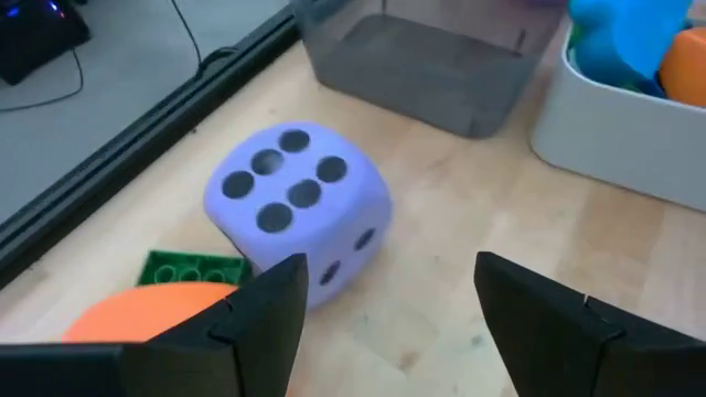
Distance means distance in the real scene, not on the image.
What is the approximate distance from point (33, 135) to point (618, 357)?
6.864 ft

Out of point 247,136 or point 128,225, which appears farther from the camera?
point 247,136

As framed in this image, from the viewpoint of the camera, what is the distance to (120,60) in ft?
5.814

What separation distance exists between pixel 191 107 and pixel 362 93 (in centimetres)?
15.1

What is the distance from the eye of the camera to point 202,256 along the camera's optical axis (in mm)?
211

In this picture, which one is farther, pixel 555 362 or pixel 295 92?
pixel 295 92

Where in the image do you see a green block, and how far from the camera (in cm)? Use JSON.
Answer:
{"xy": [194, 268], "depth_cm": 21.2}

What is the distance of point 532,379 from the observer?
0.256 feet

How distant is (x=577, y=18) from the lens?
0.220 meters

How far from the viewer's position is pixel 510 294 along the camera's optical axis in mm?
85

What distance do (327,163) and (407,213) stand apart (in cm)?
9.1

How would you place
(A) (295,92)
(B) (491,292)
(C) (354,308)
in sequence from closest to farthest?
(B) (491,292), (C) (354,308), (A) (295,92)

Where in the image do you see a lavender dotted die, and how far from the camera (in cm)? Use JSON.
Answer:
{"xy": [298, 210], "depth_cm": 17.6}

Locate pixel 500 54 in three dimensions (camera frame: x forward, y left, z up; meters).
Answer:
(0.339, -0.138, 0.141)

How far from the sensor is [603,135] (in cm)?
22.6

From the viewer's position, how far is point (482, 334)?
8.40 inches

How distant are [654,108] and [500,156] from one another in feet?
0.329

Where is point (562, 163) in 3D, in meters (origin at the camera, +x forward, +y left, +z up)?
(0.263, -0.153, 0.028)

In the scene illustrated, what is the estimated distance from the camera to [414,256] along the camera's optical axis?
9.55 inches
